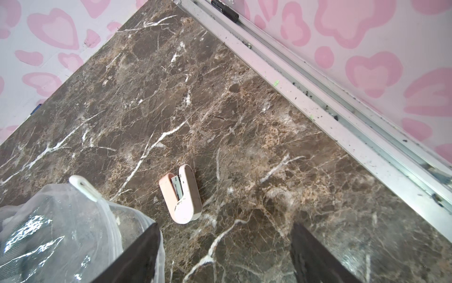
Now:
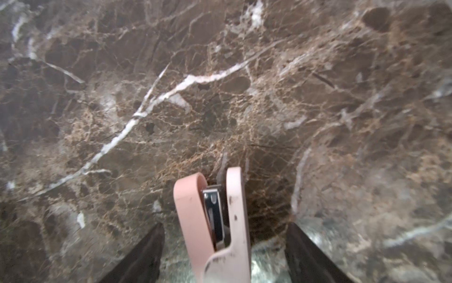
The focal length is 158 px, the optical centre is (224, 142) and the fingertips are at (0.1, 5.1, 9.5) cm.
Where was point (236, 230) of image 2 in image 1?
[184, 187]
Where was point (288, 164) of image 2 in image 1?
[212, 158]
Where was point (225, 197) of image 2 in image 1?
[179, 176]
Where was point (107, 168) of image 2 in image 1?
[130, 188]
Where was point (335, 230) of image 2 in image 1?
[238, 182]
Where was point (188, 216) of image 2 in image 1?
[165, 190]
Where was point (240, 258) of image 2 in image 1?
[187, 198]
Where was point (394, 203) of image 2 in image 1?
[260, 160]
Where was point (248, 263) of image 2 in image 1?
[191, 200]
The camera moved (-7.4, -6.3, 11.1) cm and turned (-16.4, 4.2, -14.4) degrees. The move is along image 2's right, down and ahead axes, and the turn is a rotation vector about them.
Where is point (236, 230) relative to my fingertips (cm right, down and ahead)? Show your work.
Match in image 1: (184, 187)
Lens distortion: small
Without the rotation = (184, 187) rotated by (16.4, -4.2, 14.4) degrees = (169, 129)
Shift in y = 129 - 230 = -101 px
Pixels from centre = 129 - 142 = -13 px
Depth = (focal length * move down - pixels from centre * move ahead) / shift = (158 * (-6.3) - (-13) * 11.1) / (-101) = (-995.4 - (-144.3)) / (-101) = -851.1 / (-101) = 8.4 cm
Right of the camera ~ 0.7 cm
Down from the camera ~ 4.4 cm
Offset = (right, down, depth) - fingertips = (0.7, 4.4, 8.4) - (0.1, 5.1, 9.5) = (0.6, -0.7, -1.1) cm
Would the fingertips close on that exact spot? maybe
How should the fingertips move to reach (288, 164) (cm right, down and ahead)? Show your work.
Match in image 1: (212, 158)
Lens distortion: small
Without the rotation = (212, 158) rotated by (16.4, -4.2, 14.4) degrees = (202, 108)
Shift in x = 202 - 288 = -86 px
Pixels from centre = 202 - 224 = -22 px
Depth = (focal length * move right - pixels from centre * move ahead) / shift = (158 * (-7.4) - (-22) * 11.1) / (-86) = (-1169.2 - (-244.2)) / (-86) = -925 / (-86) = 10.8 cm
Right of the camera = (x - centre x) * depth / focal length = (288 - 224) * 10.8 / 158 = 4.4 cm
Down from the camera = (y - centre y) * depth / focal length = (164 - 142) * 10.8 / 158 = 1.5 cm
Offset = (right, down, depth) - fingertips = (4.4, 1.5, 10.8) - (0.1, 5.1, 9.5) = (4.3, -3.6, 1.3) cm
Would the fingertips close on that exact spot? no
